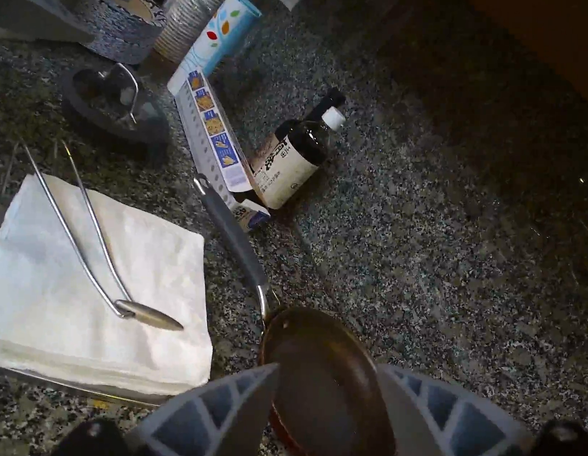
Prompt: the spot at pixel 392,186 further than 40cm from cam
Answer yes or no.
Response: Yes

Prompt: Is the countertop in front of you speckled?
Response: Yes, it is.

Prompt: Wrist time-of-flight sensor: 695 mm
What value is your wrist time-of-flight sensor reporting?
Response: 695 mm

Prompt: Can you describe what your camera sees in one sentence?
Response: A small pan with a dark handle sits on a speckled countertop between my gripper's fingers, near a stack of white napkins with a metal wire arm on it, a dark bottle with a white cap, and some boxes and containers.

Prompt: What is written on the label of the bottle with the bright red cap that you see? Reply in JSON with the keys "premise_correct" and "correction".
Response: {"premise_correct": false, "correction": "The bottle's cap is white, not bright red."}

